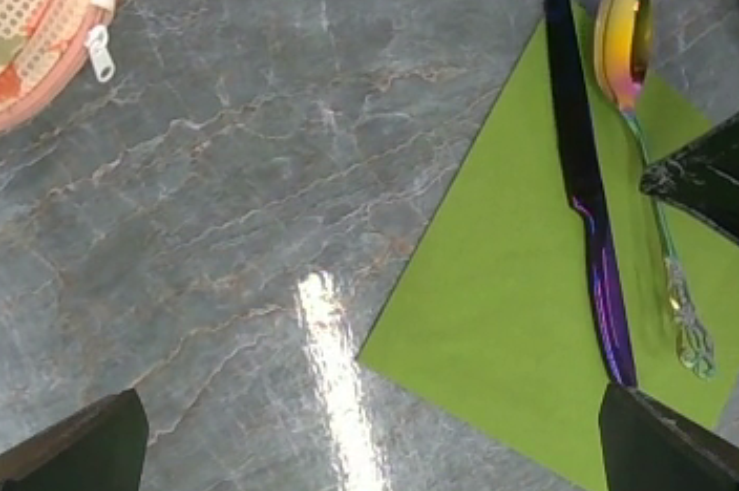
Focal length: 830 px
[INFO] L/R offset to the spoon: 4.4 inches right.
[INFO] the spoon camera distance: 14.6 inches.
